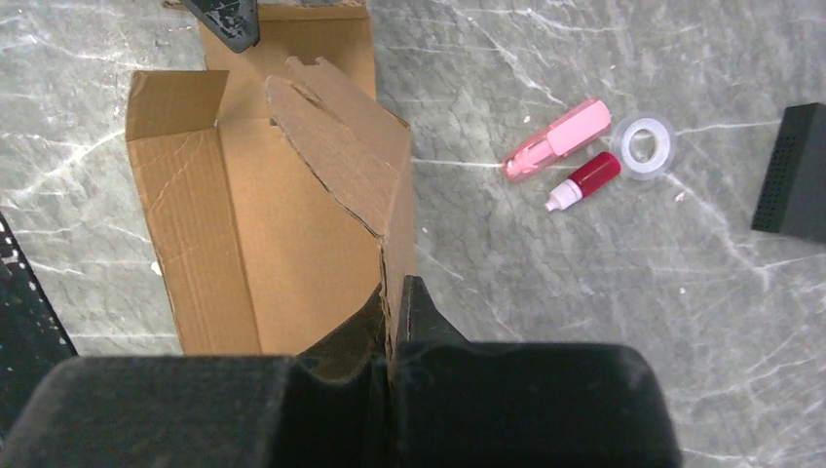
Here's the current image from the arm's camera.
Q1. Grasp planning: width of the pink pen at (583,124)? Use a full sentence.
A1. The pink pen at (583,124) is roughly 24mm across.

